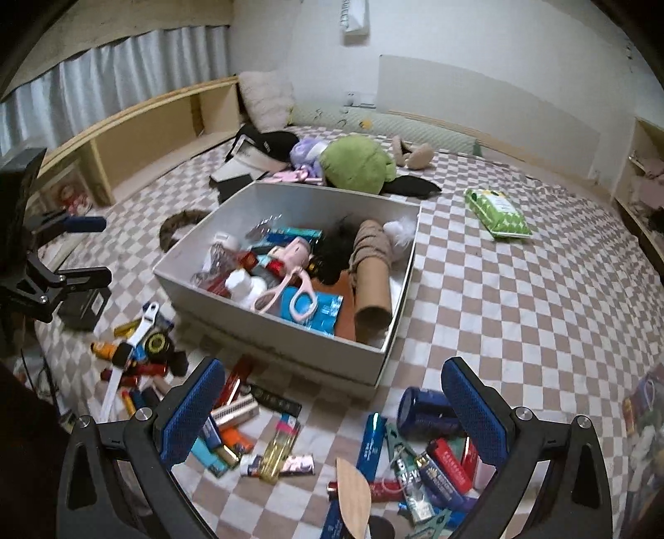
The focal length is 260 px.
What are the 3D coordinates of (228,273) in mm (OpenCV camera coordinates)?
(-138, -16, 316)

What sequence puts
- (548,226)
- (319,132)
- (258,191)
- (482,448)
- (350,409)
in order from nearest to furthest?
1. (482,448)
2. (350,409)
3. (258,191)
4. (548,226)
5. (319,132)

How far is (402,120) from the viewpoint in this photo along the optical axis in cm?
96.3

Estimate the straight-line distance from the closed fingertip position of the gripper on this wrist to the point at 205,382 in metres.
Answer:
0.067

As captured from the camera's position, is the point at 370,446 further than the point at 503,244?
No

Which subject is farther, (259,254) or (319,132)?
(319,132)

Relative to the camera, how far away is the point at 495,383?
0.937ft

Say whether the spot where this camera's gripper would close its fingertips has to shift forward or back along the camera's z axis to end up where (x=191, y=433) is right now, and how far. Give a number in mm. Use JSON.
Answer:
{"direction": "back", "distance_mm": 59}

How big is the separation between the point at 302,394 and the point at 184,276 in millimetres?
244

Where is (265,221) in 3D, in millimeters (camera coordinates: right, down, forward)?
(-122, -113, 435)

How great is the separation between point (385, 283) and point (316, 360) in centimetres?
11.9

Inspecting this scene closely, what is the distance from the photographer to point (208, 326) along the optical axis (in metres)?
0.309

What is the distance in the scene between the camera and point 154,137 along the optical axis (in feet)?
2.584

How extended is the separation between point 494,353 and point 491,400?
1.027 feet

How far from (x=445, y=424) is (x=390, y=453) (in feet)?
0.224

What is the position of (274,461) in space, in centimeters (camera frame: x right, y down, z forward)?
(-6.3, 18.6, 21.8)

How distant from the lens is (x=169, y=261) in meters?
0.308

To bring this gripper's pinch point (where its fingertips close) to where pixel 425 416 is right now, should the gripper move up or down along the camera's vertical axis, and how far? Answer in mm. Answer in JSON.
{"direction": "down", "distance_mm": 99}

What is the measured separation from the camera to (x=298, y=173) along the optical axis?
63.7 centimetres

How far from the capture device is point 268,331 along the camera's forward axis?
0.805ft

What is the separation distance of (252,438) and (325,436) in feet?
0.280

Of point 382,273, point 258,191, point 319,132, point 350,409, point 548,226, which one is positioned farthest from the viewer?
point 319,132

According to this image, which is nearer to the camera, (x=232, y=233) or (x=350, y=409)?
(x=350, y=409)

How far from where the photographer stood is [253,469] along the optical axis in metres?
0.211

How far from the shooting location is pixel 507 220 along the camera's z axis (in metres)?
0.479

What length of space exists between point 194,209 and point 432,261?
55.4cm

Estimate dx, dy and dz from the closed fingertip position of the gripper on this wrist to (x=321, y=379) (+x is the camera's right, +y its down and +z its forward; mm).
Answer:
(-17, 72, 151)
